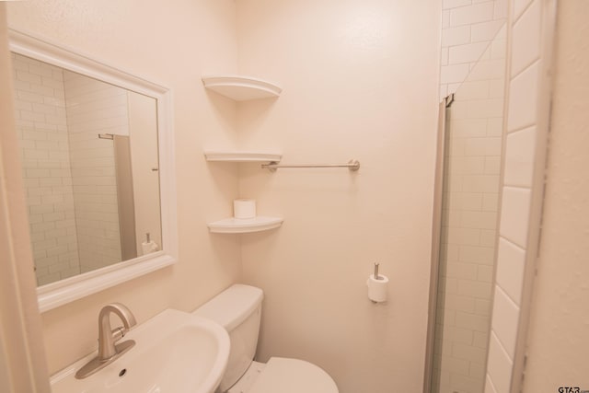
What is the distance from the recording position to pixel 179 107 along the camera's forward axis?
110cm

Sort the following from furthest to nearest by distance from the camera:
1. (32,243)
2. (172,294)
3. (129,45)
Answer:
(172,294), (129,45), (32,243)

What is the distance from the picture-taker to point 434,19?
3.64 feet

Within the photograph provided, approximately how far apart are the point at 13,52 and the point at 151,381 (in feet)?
3.51

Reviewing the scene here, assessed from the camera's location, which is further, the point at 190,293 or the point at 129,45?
the point at 190,293

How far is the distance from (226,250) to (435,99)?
1.37 meters

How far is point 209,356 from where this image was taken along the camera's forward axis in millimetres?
865

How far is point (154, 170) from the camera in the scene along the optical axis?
1.01 metres

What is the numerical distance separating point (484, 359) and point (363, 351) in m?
0.87

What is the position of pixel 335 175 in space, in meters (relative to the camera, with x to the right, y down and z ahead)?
(0.23, -0.12, 1.32)

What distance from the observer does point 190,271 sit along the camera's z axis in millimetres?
1183

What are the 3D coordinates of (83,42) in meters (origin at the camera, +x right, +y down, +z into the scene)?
(-0.67, -0.48, 0.76)

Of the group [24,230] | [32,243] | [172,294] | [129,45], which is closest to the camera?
[24,230]

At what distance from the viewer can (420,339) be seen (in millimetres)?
1235

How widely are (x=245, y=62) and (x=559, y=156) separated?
1.52 m

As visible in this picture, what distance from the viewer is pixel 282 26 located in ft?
4.47

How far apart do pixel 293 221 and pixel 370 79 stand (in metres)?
0.87

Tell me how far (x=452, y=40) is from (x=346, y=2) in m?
0.55

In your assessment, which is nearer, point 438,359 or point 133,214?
point 133,214

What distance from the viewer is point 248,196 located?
4.97ft

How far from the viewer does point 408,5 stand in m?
1.13

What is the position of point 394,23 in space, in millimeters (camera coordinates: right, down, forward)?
(484, -839, 1161)

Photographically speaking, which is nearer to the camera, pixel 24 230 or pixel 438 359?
pixel 24 230
